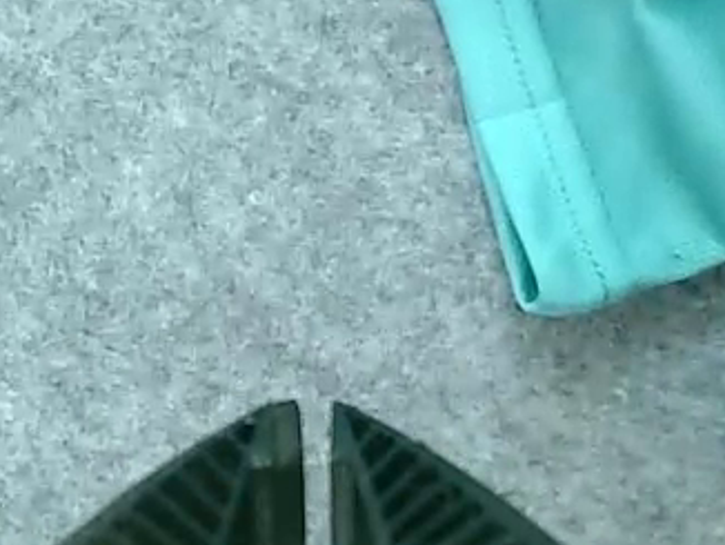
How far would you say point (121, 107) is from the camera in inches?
8.53

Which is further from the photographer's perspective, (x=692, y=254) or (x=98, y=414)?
(x=98, y=414)

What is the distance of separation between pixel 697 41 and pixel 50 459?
0.539ft

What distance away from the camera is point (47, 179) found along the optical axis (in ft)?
0.729

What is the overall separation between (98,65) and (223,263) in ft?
0.166

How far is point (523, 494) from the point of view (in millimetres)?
211

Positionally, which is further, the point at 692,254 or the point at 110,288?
the point at 110,288

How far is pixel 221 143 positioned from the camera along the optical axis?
21.3 centimetres

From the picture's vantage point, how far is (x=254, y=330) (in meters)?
0.218

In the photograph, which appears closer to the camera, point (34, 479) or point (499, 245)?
point (499, 245)

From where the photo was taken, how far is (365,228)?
21.0cm

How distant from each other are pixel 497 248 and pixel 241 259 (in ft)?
0.180

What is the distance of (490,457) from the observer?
211mm

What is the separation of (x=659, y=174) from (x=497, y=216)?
0.103ft

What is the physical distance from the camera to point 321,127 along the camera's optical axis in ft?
0.685

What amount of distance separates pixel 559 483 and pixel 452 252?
0.053m

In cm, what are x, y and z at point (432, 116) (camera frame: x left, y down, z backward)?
(-1.4, -3.2, -20.4)

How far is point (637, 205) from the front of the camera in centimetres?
19.1

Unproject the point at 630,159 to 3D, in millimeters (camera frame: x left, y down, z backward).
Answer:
(-51, -22, -191)

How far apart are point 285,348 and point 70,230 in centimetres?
5.5

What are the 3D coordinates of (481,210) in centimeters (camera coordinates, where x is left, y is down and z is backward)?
(-2.4, -1.3, -20.4)
